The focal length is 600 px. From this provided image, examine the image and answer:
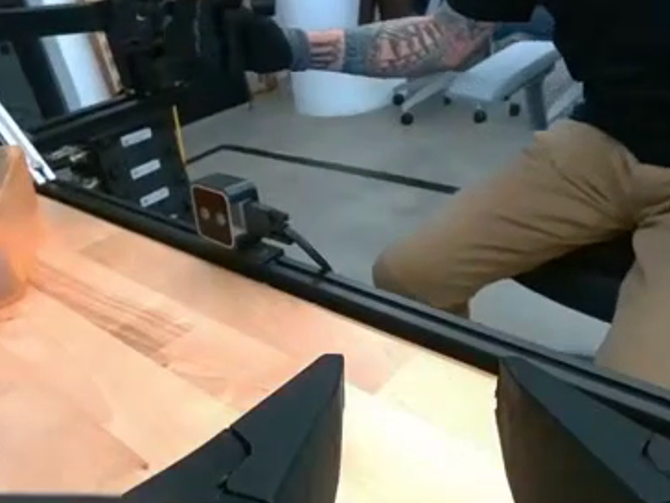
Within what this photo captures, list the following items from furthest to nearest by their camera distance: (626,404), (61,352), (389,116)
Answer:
(389,116) → (61,352) → (626,404)

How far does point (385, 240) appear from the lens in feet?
7.232

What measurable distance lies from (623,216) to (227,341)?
502mm

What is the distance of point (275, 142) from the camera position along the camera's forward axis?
10.977ft

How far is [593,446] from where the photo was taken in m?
0.068

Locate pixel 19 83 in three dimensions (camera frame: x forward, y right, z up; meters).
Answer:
(3.480, -1.785, 0.946)

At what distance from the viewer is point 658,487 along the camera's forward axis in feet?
0.191

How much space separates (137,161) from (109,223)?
0.318 metres

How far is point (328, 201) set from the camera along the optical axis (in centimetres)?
256.9

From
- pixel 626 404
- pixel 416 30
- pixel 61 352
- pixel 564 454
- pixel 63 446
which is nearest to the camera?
pixel 564 454

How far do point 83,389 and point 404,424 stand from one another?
0.186 meters

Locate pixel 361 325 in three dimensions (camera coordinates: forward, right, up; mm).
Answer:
(359, 16, -45)

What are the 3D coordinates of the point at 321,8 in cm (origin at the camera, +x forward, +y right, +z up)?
(326.7, -7.0, 130.7)

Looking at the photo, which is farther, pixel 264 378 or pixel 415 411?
pixel 264 378

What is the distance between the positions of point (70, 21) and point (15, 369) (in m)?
0.485

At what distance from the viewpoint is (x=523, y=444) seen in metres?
0.088

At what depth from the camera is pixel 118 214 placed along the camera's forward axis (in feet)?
1.824

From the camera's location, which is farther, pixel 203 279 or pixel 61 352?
pixel 203 279

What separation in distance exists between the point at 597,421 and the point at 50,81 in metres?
3.884

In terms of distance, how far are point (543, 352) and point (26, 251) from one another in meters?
0.389

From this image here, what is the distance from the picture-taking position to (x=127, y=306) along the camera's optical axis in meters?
0.413

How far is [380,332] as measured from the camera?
0.352m

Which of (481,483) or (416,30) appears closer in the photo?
(481,483)
